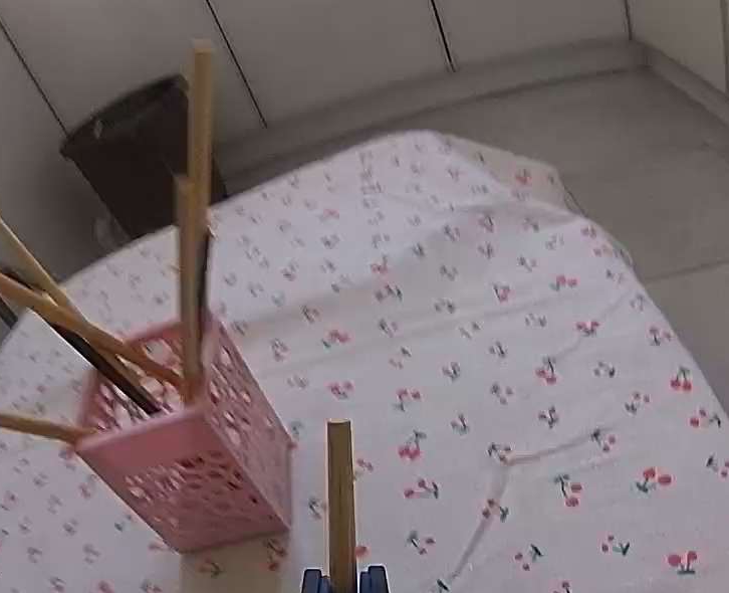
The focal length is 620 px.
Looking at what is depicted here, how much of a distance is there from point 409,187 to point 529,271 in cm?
15.5

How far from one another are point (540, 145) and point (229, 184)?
2.096 ft

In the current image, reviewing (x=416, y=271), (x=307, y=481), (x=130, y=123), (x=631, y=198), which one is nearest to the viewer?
(x=307, y=481)

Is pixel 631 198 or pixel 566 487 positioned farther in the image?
pixel 631 198

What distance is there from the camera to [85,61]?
1.124 meters

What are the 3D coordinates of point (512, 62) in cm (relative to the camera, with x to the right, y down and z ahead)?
(30.8, -50.7, 122.7)

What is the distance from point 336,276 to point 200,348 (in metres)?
0.201

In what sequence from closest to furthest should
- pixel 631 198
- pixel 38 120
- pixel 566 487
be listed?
pixel 566 487 → pixel 631 198 → pixel 38 120

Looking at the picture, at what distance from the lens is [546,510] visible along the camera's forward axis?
0.873 ft

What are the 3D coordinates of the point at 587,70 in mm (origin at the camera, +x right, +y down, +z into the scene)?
(479, -514, 1238)

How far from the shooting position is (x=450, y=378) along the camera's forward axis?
1.141 ft

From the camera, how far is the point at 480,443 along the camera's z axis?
306mm

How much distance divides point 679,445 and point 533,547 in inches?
3.55

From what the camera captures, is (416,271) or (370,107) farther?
(370,107)

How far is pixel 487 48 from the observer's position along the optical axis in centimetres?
120.4

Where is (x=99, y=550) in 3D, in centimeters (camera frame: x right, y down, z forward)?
(-16.2, 14.7, 32.7)

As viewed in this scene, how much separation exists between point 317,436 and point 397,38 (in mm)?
1035

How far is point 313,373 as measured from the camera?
15.18 inches

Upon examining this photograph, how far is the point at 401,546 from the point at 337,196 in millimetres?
340

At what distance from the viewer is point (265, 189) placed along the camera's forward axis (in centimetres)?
60.0

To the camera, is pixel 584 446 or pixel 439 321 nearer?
pixel 584 446

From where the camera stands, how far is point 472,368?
0.348 meters

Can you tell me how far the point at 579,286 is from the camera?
1.235ft
